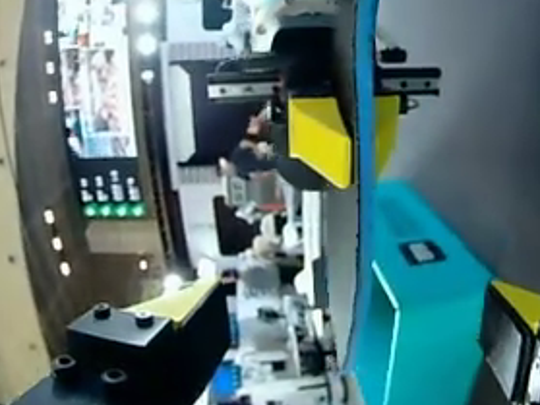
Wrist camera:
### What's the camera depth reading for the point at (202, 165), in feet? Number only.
23.0

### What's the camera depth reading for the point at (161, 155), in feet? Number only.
22.7

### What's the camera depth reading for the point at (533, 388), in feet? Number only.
0.2

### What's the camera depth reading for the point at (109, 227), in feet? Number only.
23.7

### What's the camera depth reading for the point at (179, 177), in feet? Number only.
23.3

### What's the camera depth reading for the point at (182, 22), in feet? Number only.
19.6

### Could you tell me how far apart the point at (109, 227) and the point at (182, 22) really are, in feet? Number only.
12.6

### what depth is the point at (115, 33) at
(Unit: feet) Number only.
19.5

